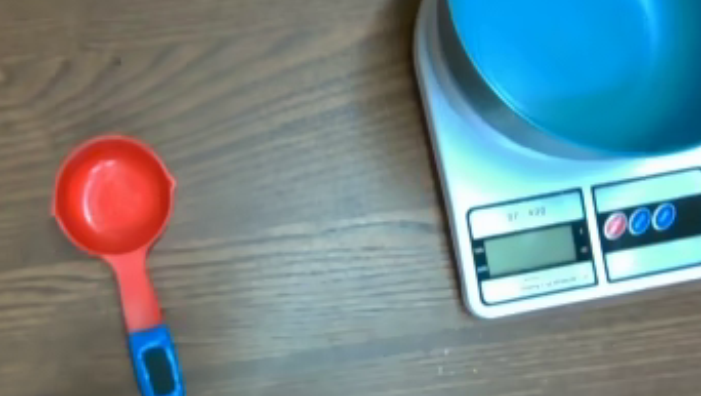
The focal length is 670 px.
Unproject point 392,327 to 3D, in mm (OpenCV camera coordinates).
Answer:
(23, 74, 384)

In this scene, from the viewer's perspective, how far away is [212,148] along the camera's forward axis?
38.8 centimetres

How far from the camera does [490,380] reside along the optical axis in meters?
0.388

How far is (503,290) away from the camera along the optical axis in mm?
383

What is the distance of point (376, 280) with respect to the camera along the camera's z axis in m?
0.388

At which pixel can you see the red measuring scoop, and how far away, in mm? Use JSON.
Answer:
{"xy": [115, 204], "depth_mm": 368}

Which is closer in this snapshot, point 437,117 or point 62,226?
point 62,226

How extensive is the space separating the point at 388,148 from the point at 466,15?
0.083 meters

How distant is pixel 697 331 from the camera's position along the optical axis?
0.414m

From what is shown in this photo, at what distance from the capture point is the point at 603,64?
39.7 centimetres

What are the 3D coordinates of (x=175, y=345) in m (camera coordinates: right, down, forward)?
(-0.099, 0.083, 0.361)

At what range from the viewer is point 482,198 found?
1.264 ft

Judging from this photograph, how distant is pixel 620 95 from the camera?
0.393m

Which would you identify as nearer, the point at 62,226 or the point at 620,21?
the point at 62,226

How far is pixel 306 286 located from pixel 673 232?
0.210m

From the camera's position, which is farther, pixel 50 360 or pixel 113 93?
pixel 113 93

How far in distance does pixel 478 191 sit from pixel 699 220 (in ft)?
0.424
